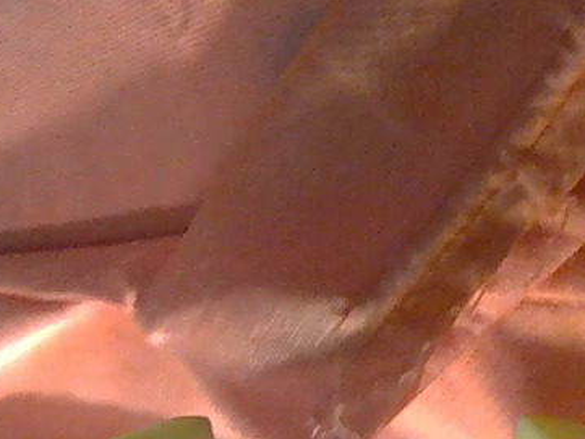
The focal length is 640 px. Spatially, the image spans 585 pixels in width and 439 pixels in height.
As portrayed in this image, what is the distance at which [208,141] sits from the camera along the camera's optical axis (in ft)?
0.44

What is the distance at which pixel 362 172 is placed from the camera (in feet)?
0.31

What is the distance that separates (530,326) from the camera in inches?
3.92

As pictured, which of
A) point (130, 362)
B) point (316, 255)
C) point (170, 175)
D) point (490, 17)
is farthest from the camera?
point (130, 362)

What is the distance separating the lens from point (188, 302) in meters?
0.12

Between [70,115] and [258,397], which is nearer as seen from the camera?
[258,397]

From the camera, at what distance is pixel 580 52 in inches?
2.78

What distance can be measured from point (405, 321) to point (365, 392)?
1.4 centimetres

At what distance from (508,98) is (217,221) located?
0.06m

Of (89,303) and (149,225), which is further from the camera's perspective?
(89,303)

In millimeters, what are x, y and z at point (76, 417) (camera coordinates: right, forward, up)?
(-77, 235, -71)

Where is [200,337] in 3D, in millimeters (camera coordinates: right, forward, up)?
(-16, 115, -21)

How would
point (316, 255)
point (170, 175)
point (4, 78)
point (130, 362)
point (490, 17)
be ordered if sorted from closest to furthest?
point (490, 17) < point (316, 255) < point (170, 175) < point (4, 78) < point (130, 362)

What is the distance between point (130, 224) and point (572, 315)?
0.11 m

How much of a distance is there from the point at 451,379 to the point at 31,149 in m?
0.13

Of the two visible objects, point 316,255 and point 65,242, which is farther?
point 65,242

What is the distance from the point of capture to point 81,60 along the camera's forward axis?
147 millimetres

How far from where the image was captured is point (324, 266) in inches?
3.90

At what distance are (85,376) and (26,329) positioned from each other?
0.96 inches

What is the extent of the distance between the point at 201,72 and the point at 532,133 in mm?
71

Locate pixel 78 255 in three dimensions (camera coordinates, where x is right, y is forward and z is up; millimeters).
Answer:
(-57, 176, -10)

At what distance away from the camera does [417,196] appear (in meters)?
0.09

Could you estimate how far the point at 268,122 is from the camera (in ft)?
0.35
